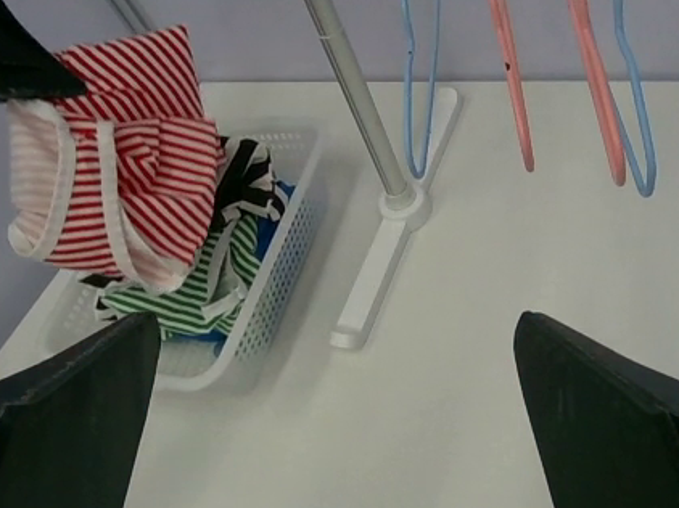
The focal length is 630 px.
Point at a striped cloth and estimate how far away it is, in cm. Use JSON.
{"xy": [116, 164], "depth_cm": 51.6}
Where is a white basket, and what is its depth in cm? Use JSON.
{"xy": [245, 344], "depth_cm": 61.9}
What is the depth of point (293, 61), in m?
0.955
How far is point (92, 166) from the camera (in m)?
0.506
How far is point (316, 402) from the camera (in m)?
0.625
